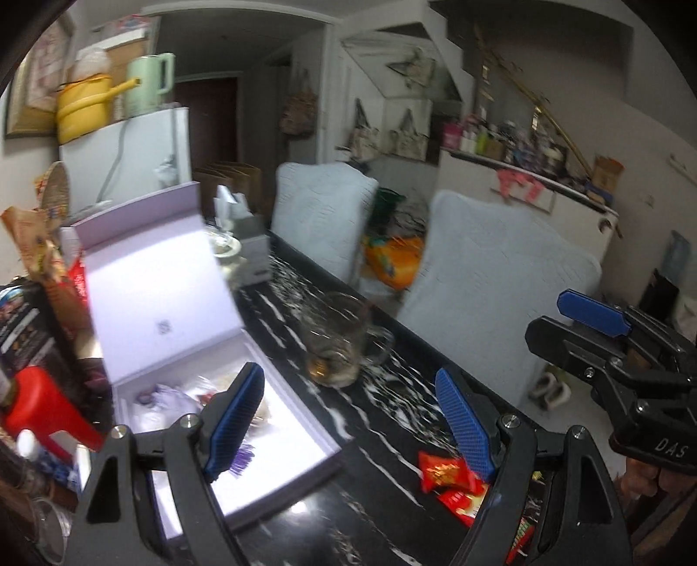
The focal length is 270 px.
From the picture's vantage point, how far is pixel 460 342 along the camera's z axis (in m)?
0.598

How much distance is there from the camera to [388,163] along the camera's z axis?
2.212 m

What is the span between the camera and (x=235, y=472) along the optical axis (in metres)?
0.238

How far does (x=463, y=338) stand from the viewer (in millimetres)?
595

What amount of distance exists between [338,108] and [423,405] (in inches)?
80.30

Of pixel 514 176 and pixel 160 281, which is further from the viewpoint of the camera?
pixel 514 176

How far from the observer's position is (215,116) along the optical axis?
2.712m

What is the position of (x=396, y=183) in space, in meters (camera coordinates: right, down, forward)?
(0.446, -0.999, 2.236)

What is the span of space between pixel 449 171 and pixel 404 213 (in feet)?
1.904

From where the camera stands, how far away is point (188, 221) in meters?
0.372

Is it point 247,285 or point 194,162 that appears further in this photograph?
point 194,162

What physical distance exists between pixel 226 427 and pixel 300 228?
814mm

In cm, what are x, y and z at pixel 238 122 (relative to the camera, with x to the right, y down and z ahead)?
(-152.6, -240.3, 295.8)

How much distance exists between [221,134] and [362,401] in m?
3.904

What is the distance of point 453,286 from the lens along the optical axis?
2.022 feet

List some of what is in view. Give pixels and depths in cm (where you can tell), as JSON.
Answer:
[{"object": "pale purple fabric pouch", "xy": [170, 399], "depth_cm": 27.0}, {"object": "purple tassel", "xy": [242, 457]}, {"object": "black white-veined stone table", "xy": [384, 436], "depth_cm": 30.1}]

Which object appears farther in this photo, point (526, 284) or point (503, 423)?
point (526, 284)

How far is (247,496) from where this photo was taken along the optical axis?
0.216 metres
